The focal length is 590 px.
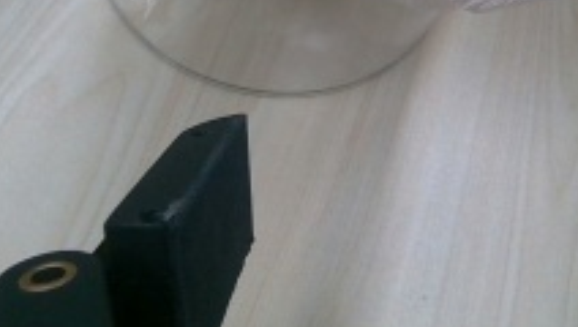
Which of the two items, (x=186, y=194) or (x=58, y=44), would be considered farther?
(x=58, y=44)

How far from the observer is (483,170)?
8.47 inches

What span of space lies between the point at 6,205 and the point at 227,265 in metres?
0.134

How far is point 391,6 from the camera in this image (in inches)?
9.38

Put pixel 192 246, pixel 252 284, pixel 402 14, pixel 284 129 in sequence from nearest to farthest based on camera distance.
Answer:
pixel 192 246 → pixel 252 284 → pixel 284 129 → pixel 402 14

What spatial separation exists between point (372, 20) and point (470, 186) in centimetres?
7.8

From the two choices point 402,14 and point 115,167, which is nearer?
point 115,167

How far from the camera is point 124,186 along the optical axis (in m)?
0.205

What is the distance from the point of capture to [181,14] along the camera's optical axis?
0.230 metres

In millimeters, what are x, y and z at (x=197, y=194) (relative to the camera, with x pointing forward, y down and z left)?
(80, 4, 12)

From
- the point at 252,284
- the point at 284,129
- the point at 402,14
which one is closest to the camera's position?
the point at 252,284

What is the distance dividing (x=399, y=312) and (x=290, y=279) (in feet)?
0.122

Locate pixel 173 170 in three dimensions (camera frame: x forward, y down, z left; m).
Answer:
(0.085, 0.001, 0.016)

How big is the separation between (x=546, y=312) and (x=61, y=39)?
19.7cm

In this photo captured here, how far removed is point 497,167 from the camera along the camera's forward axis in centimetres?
21.6

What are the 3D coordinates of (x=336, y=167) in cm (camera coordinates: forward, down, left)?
(21.2, 0.1, -1.7)

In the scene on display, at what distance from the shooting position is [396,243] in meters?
0.203

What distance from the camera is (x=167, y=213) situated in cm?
7.4

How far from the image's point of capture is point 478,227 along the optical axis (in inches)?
8.15

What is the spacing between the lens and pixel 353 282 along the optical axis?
0.198 metres

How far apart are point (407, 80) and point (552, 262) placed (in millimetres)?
86

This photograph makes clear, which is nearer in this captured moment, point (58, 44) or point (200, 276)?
point (200, 276)

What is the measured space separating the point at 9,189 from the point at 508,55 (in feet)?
0.620
